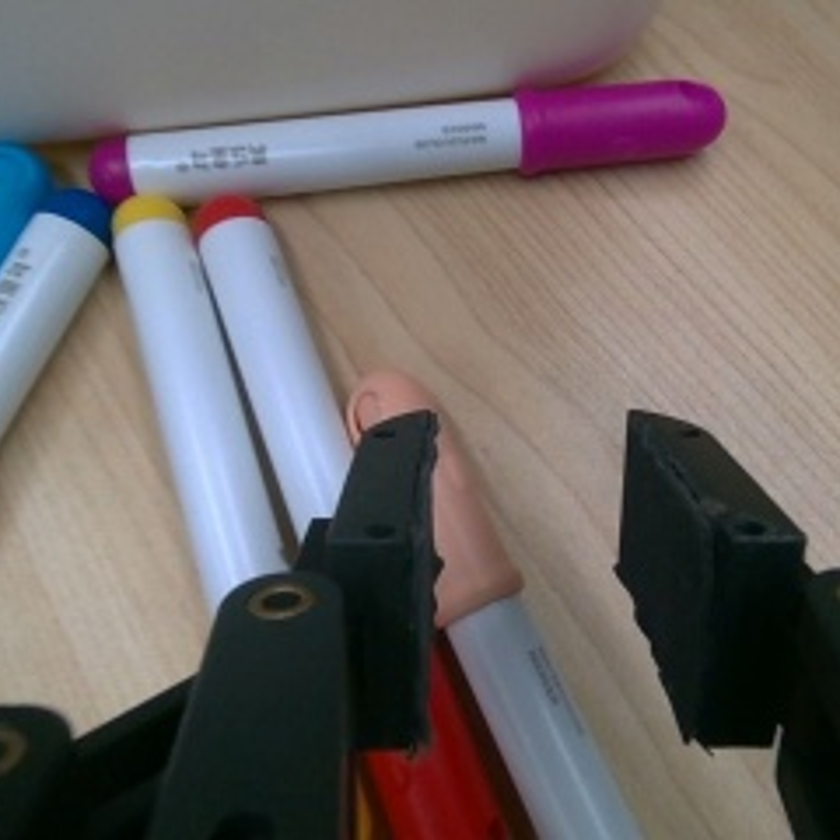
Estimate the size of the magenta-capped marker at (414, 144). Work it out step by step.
Real size ≈ 13.3 cm
Opposite edges: (93, 180), (723, 111)
Size in pixels = sqrt((723 - 93)^2 + (180 - 111)^2) = 634 px
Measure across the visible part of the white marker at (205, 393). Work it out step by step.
Real size ≈ 1.4 cm
Opposite edges: (157, 407), (235, 385)
Size in pixels = sqrt((235 - 157)^2 + (407 - 385)^2) = 81 px
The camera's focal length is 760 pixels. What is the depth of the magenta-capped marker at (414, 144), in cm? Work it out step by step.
Depth = focal length * real size / size in pixels = 760 * 13.3 / 634 = 15.9 cm
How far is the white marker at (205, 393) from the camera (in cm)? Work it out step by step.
Depth = focal length * real size / size in pixels = 760 * 1.4 / 81 = 13.1 cm
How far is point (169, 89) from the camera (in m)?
0.15
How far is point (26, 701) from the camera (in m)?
0.13
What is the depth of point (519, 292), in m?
0.16
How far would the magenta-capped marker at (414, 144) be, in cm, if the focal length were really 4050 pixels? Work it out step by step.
Depth = focal length * real size / size in pixels = 4050 * 13.3 / 634 = 85.0 cm
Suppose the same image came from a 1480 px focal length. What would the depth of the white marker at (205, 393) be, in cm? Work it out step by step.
Depth = focal length * real size / size in pixels = 1480 * 1.4 / 81 = 25.6 cm
